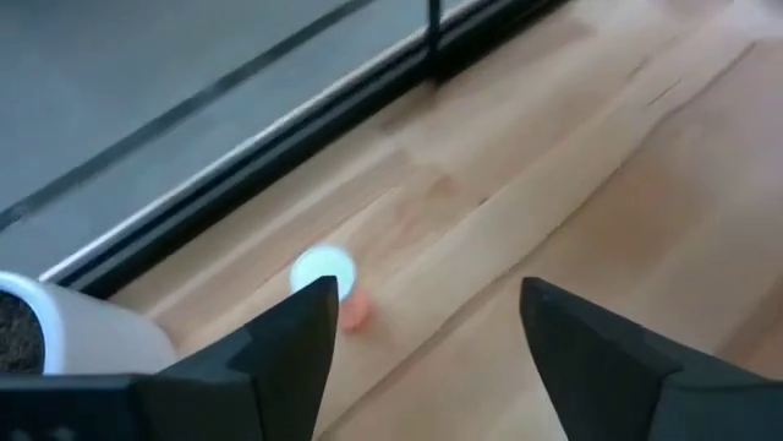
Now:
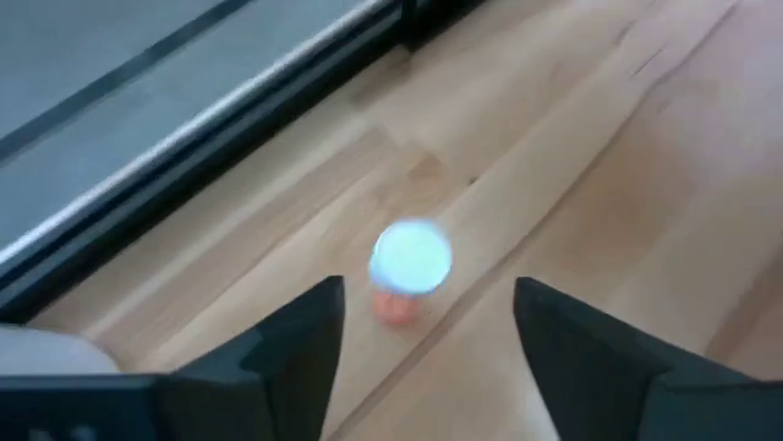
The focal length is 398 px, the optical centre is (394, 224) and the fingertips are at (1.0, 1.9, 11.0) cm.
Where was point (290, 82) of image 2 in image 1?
[329, 110]
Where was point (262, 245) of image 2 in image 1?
[298, 246]
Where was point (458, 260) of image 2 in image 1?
[465, 270]
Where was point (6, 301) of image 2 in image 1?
[93, 279]
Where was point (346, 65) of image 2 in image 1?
[379, 96]
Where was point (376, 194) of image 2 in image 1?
[396, 207]
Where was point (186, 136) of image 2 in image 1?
[240, 154]
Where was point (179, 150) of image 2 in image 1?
[233, 165]
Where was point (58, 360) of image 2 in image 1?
[123, 334]
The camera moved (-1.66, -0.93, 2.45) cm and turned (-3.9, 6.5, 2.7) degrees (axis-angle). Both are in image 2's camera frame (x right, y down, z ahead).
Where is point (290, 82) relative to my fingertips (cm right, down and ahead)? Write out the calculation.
Match in image 1: (329, 110)
Lens distortion: small
With the camera's turn undone = (329, 110) rotated by (3.9, -6.5, -2.7) degrees = (273, 81)
Parallax in x = 273 - 290 = -17 px
Pixels from centre = 273 - 394 = -121 px
Depth = (focal length × move right - pixels from centre × move ahead) / parallax = (398 × (-1.66) - (-121) × 2.45) / (-17) = (-660.68 - (-296.45)) / (-17) = -364.23 / (-17) = 21.4 cm
Right of the camera = (x - centre x) × depth / focal length = (290 - 394) × 21.4 / 398 = -5.6 cm
Down from the camera = (y - centre y) × depth / focal length = (82 - 224) × 21.4 / 398 = -7.6 cm
From the fingertips = (right, down, depth) - fingertips = (-5.6, -7.6, 21.4) - (1.0, 1.9, 11.0) = (-6.6, -9.5, 10.4) cm
If I closed now, would that point be between the fingertips? no
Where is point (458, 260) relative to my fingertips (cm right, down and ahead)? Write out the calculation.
Match in image 1: (465, 270)
Lens distortion: small
With the camera's turn undone = (465, 270) rotated by (3.9, -6.5, -2.7) degrees = (420, 240)
Parallax in x = 420 - 458 = -38 px
Pixels from centre = 420 - 394 = 26 px
Depth = (focal length × move right - pixels from centre × move ahead) / parallax = (398 × (-1.66) - 26 × 2.45) / (-38) = (-660.68 - 63.7) / (-38) = -724.38 / (-38) = 19.1 cm
Right of the camera = (x - centre x) × depth / focal length = (458 - 394) × 19.1 / 398 = 3.1 cm
Down from the camera = (y - centre y) × depth / focal length = (260 - 224) × 19.1 / 398 = 1.7 cm
From the fingertips = (right, down, depth) - fingertips = (3.1, 1.7, 19.1) - (1.0, 1.9, 11.0) = (2.1, -0.2, 8.1) cm
If I closed now, would that point be between the fingertips? no
